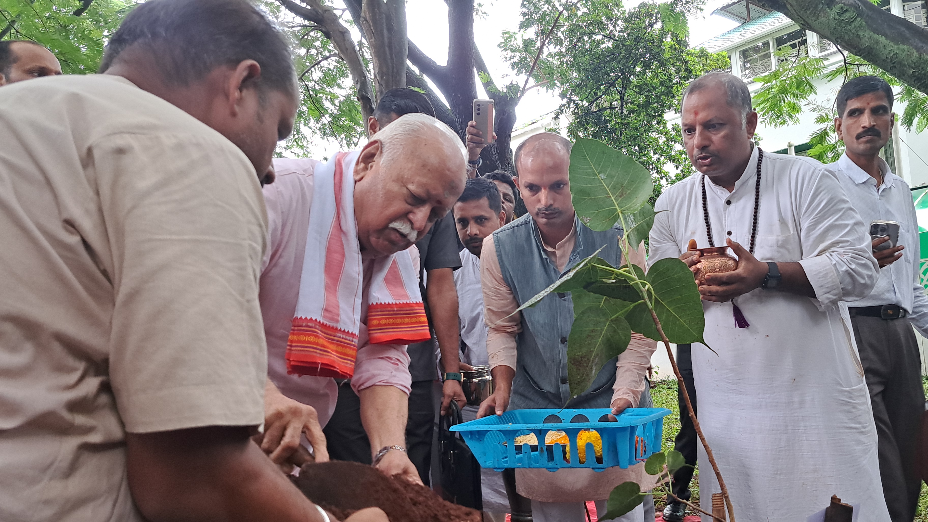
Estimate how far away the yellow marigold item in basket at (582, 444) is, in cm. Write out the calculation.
Endpoints: (584, 429), (584, 463)
Real size ≈ 9.8 cm
Size in pixels = 463 - 429 = 34 px
Focal length ≈ 750 px
Distance from the camera = focal length · real size / size in pixels = 750 · 9.8 / 34 = 216.2 cm
